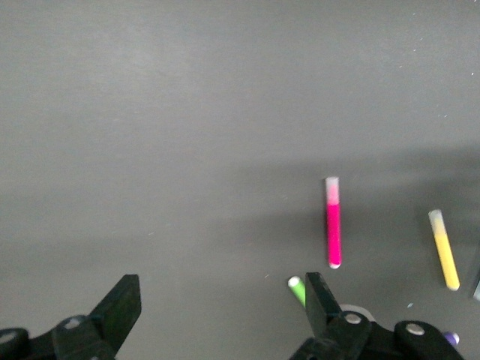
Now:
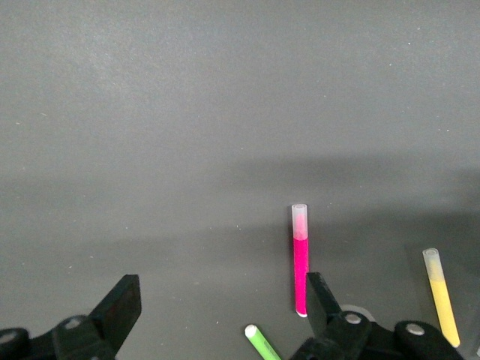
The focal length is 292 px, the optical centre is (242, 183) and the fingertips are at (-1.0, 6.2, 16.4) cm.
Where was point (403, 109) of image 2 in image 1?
[410, 101]
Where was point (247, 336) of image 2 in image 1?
[290, 287]
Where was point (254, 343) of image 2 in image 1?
[296, 293]
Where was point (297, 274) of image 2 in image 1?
[331, 233]
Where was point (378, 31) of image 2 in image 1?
[390, 42]
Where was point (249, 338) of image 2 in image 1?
[292, 289]
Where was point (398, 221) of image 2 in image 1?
[409, 188]
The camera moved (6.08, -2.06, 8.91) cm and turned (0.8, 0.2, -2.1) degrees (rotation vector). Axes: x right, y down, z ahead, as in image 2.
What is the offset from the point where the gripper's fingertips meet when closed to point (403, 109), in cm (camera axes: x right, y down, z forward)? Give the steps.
In image 1: (410, 101)
Lens distortion: small
With the camera's turn undone = (410, 101) rotated by (-0.8, -0.2, 2.1) degrees = (411, 112)
Parallax in x = 411 - 403 = 8 px, too small to triangulate
Depth by eye ≈ 28.7 cm
Right of the camera ≈ 16.0 cm
Down from the camera ≈ -7.3 cm
From the fingertips = (right, down, depth) - fingertips = (16.0, -7.3, 28.7) - (-1.0, 6.2, 16.4) = (17.0, -13.5, 12.3) cm
Is that point where the fingertips would close? no
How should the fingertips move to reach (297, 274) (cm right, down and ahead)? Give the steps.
In image 1: (331, 233)
Lens distortion: small
With the camera's turn undone = (331, 233) rotated by (-0.8, -0.2, 2.1) degrees = (328, 240)
Parallax in y = 240 - 274 = -34 px
Pixels from centre = 240 - 183 = 57 px
Depth = (focal length * move down - pixels from centre * move ahead) / parallax = (292 * (-2.06) - 57 * 8.91) / (-34) = (-601.52 - 507.87) / (-34) = -1109.39 / (-34) = 32.6 cm
Right of the camera ≈ 6.2 cm
Down from the camera ≈ 10.3 cm
From the fingertips = (right, down, depth) - fingertips = (6.2, 10.3, 32.6) - (-1.0, 6.2, 16.4) = (7.2, 4.1, 16.2) cm
Is that point where the fingertips would close? no
